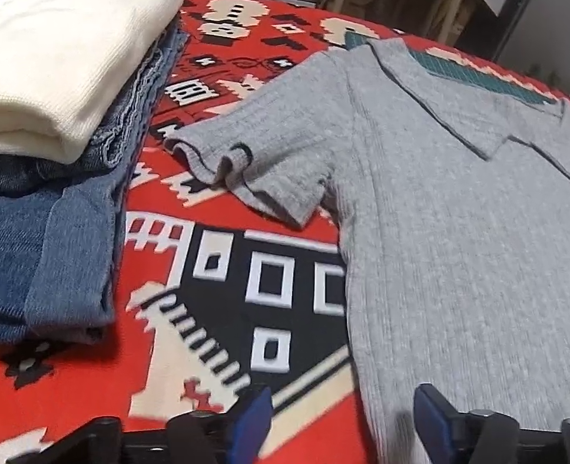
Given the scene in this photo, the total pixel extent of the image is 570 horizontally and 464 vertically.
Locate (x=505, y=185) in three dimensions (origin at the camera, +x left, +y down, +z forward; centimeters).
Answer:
(-16.7, -4.0, 30.6)

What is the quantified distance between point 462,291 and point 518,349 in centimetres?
4.5

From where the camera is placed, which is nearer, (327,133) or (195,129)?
(195,129)

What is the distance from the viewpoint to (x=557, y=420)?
0.589ft

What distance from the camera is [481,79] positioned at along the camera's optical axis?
0.451 m

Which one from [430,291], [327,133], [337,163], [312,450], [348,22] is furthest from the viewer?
[348,22]

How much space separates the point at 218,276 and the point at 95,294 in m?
0.071

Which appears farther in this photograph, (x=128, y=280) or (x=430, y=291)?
(x=430, y=291)

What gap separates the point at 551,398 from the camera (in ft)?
0.616

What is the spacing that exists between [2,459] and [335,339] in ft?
0.525

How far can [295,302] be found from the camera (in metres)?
0.209

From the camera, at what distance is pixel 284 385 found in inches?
7.07

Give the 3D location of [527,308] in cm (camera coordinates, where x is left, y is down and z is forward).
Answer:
(-14.2, 4.2, 22.7)

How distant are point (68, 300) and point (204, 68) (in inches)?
9.85

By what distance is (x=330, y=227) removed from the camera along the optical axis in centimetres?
24.7

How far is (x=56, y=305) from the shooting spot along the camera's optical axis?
147 mm

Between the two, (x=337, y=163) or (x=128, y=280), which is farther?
(x=337, y=163)

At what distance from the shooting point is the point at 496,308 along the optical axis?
0.728 feet

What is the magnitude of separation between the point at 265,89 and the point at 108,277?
0.677ft

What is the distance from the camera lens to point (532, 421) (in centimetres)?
17.8

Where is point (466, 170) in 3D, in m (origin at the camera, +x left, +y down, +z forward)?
(-0.133, -0.049, 0.306)

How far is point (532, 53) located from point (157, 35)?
170.7 centimetres

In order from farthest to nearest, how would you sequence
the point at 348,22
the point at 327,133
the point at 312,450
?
the point at 348,22
the point at 327,133
the point at 312,450
